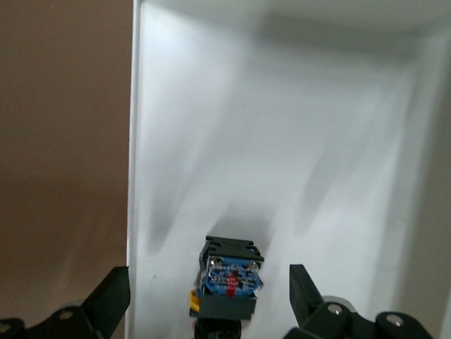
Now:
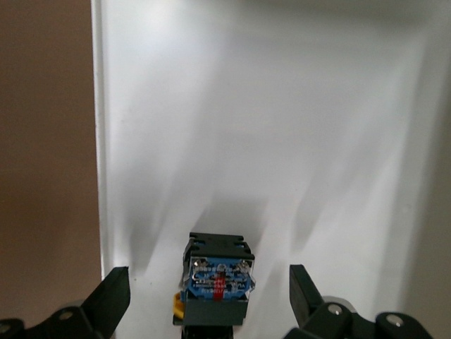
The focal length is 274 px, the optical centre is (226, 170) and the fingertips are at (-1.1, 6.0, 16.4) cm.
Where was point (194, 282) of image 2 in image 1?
[210, 279]
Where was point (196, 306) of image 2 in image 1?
[211, 300]
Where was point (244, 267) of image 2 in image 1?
[254, 267]
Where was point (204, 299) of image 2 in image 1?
[218, 295]
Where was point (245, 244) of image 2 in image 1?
[255, 248]
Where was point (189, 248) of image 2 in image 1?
[206, 249]
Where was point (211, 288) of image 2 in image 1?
[224, 285]
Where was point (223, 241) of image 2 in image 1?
[235, 244]
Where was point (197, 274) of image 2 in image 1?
[213, 271]
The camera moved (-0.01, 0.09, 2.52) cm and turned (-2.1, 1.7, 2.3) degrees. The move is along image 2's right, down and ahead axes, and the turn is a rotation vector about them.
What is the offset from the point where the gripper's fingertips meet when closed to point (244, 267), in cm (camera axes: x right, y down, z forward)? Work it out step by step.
Same point in image 1: (254, 267)
Lens distortion: small
With the camera's turn undone = (254, 267) rotated by (2.1, -1.7, -2.3) degrees = (249, 255)
Shift in y = 255 - 267 = -12 px
Pixels from centre = 255 - 170 = 85 px
Depth = (focal length * move down - pixels from centre * move ahead) / shift = (274 * 0.09 - 85 * 2.52) / (-12) = (24.66 - 214.2) / (-12) = -189.54 / (-12) = 15.8 cm
Right of the camera = (x - centre x) * depth / focal length = (244 - 226) * 15.8 / 274 = 1.0 cm
Down from the camera = (y - centre y) * depth / focal length = (267 - 170) * 15.8 / 274 = 5.6 cm
From the fingertips = (right, down, depth) - fingertips = (1.0, 5.6, 15.8) - (-1.1, 6.0, 16.4) = (2.1, -0.4, -0.6) cm
Between the fingers? maybe
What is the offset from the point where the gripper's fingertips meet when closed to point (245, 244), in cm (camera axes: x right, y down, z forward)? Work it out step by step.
Same point in image 1: (255, 248)
Lens distortion: small
With the camera's turn undone = (255, 248) rotated by (2.1, -1.7, -2.3) degrees = (249, 236)
Shift in y = 236 - 244 = -8 px, too small to triangulate
Depth by eye ~ 17.0 cm
Right of the camera = (x - centre x) * depth / focal length = (245 - 226) * 17.0 / 274 = 1.2 cm
Down from the camera = (y - centre y) * depth / focal length = (244 - 170) * 17.0 / 274 = 4.6 cm
From the fingertips = (right, down, depth) - fingertips = (1.2, 4.6, 17.0) - (-1.1, 6.0, 16.4) = (2.3, -1.4, 0.6) cm
Between the fingers? maybe
